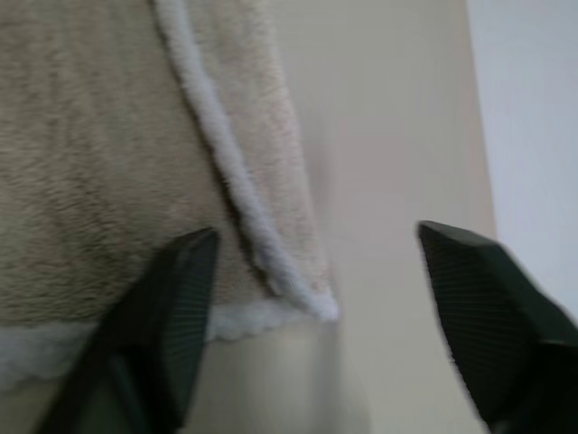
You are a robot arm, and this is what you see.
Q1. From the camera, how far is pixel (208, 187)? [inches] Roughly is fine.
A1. Depth: 4in.

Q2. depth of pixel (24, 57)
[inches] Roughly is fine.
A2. Roughly 3in from the viewpoint.

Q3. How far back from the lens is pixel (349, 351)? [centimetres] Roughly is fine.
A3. It's roughly 15cm from the lens.

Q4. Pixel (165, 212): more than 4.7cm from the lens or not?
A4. yep

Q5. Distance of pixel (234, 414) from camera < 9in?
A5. yep

